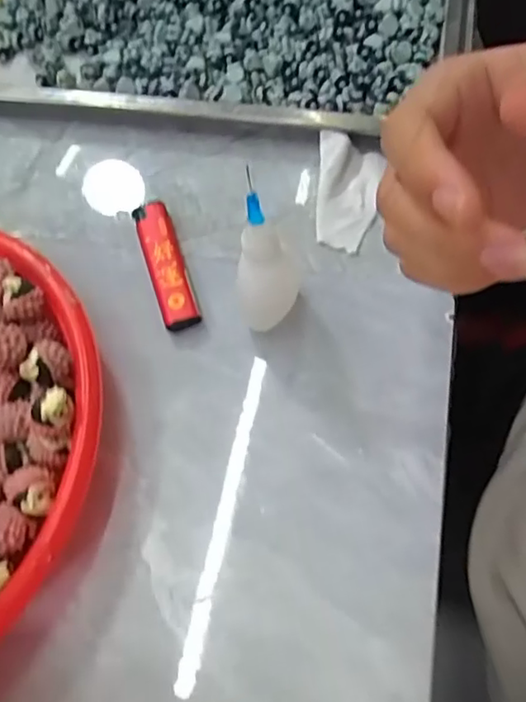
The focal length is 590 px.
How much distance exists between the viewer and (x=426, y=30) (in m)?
0.349

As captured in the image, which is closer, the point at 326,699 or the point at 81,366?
the point at 326,699

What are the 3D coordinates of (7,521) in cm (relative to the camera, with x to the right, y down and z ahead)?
(-10.2, 6.8, 24.2)

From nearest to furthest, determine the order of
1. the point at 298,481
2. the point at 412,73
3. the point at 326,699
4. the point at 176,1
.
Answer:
the point at 326,699 < the point at 298,481 < the point at 412,73 < the point at 176,1

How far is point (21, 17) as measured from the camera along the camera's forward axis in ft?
1.301

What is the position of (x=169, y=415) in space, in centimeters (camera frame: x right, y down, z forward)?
(-4.4, 3.0, 28.0)

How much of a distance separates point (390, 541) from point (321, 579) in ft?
0.105

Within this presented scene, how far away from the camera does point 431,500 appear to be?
9.95 inches

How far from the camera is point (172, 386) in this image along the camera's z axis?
0.939 feet

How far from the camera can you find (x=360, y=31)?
36.2 cm

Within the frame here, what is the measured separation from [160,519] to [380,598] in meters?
0.095

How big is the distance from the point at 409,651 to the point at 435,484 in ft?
0.211

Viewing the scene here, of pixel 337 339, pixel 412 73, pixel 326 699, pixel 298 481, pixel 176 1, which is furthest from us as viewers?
pixel 176 1

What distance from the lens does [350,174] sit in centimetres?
32.4

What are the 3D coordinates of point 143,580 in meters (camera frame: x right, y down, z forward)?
(-0.049, 0.093, 0.249)

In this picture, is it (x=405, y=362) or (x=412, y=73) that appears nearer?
(x=405, y=362)

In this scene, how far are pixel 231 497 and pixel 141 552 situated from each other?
44 mm

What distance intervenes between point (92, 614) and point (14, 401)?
96 millimetres

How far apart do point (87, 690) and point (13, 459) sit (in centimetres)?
9.7

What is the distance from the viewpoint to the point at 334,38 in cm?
35.8

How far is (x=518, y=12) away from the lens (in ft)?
2.178

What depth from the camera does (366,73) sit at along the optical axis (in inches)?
13.64
